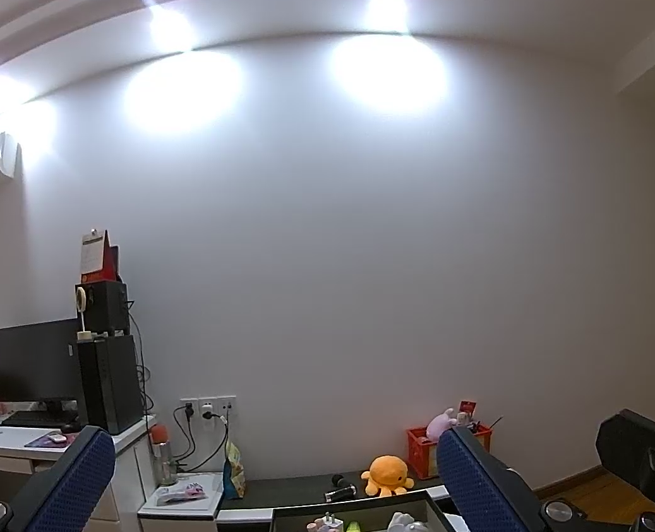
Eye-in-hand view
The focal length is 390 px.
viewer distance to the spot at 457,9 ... 1.68 m
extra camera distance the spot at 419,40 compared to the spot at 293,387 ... 0.35 m
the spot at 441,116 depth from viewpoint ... 1.80 m
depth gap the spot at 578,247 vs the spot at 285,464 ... 0.29 m
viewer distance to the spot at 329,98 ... 1.76 m
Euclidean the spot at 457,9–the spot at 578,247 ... 1.39 m
